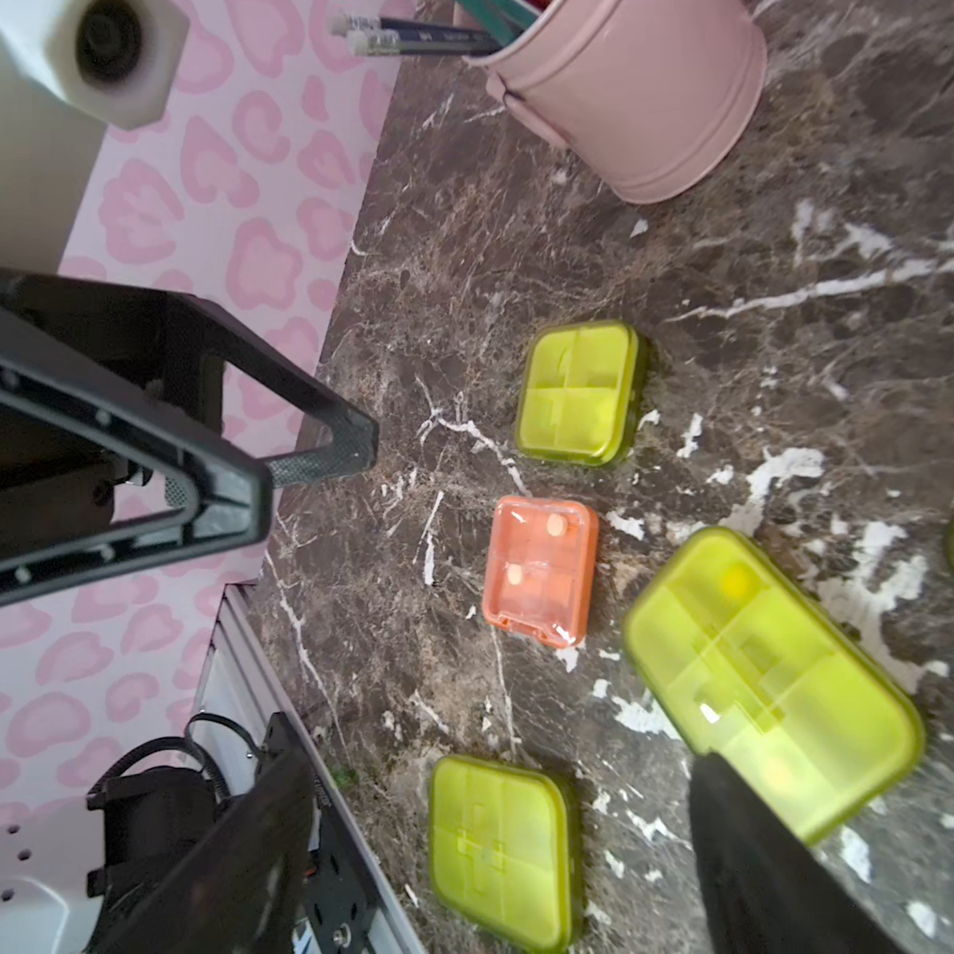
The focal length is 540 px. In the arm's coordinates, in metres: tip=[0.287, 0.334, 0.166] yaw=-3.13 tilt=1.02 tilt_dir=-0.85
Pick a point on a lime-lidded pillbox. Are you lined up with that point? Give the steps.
Lime-lidded pillbox: at (770, 695)
Spot straight below the gripper: (790, 704)
Gap right in the image ≈ -0.007 m
Gap up in the image ≈ 0.002 m
Image right, in the arm's axes = (cos(yaw), sin(yaw)) = (cos(-3.13), sin(-3.13)) = (-1.000, -0.012)
Image up, in the arm's axes = (-sin(yaw), cos(yaw)) = (0.012, -1.000)
Move = gap right * image right + gap up * image up = -0.007 * (-1.000, -0.012) + 0.002 * (0.012, -1.000) = (0.007, -0.002) m
New position = tip + move = (0.287, 0.334) + (0.007, -0.002) = (0.294, 0.332) m
Length of the move = sqrt(0.007^2 + (-0.002)^2) = 0.007 m
Lined up (within 0.02 m)? 0.007 < 0.02, so yes
